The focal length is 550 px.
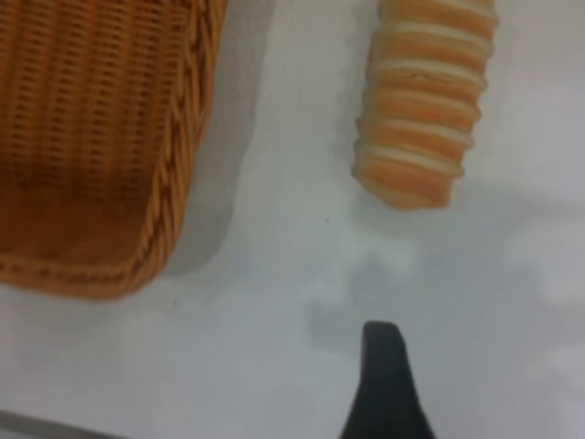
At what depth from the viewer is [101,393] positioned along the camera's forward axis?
340 millimetres

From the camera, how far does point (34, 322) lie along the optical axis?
343 mm

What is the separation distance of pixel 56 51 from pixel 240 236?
0.503 feet

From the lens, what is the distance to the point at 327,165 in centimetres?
33.0

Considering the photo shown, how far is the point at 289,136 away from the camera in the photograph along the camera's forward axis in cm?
33.2

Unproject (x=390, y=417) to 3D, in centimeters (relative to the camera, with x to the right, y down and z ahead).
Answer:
(1.6, 3.0, 8.7)

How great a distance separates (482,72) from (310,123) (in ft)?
0.321

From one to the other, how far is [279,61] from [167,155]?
0.123 m

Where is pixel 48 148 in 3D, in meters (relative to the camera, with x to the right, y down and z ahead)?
(-0.141, -0.044, 0.330)

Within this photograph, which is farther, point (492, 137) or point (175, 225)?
point (492, 137)

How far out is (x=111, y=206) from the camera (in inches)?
12.90

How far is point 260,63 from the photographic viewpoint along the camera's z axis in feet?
1.096

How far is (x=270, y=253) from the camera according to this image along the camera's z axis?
33.2 centimetres

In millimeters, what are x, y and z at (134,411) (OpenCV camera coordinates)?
(-93, 113, 338)

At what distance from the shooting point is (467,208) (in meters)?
0.324

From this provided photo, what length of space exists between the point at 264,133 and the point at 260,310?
10.6 centimetres

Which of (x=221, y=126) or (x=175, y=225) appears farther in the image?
(x=221, y=126)

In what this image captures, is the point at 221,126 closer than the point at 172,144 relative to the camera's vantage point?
No

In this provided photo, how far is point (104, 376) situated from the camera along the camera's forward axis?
340 mm

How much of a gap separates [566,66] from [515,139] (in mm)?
50

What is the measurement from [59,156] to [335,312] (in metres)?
0.186
